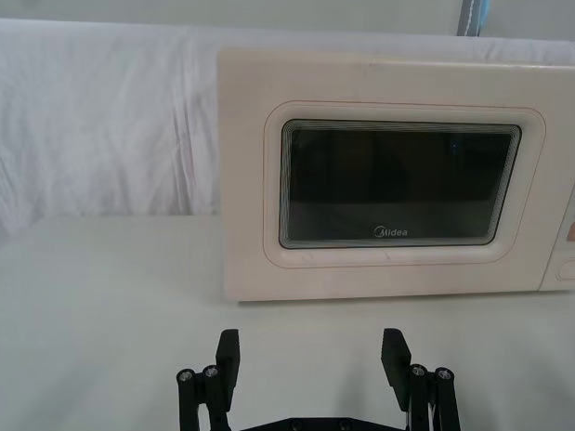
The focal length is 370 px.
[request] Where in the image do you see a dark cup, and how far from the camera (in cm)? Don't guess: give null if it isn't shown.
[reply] null
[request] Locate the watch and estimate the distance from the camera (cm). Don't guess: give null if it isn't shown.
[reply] null
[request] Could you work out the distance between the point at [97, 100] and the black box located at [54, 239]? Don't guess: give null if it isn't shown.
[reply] null
